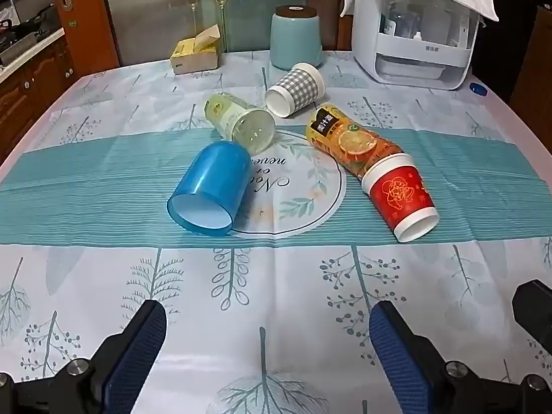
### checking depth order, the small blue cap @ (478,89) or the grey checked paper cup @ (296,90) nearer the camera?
grey checked paper cup

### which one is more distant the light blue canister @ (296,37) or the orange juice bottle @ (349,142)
light blue canister

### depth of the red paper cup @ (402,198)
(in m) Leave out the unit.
0.29

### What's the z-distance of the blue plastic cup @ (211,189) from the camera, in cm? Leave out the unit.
30

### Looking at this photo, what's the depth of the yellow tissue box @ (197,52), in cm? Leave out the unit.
59

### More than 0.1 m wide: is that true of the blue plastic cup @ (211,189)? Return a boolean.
false

